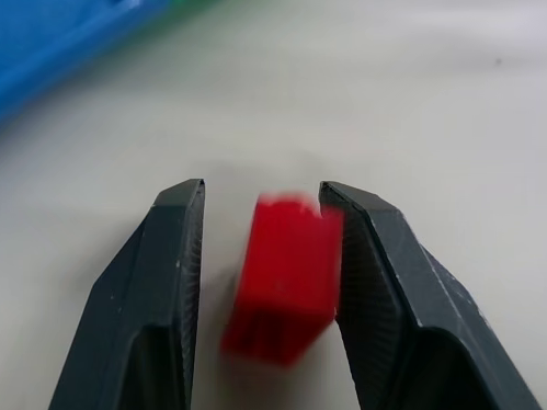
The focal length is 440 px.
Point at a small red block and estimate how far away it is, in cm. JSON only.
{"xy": [284, 275], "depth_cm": 7.0}
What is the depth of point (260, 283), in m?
0.069
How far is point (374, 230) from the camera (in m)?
0.071
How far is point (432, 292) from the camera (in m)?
0.061
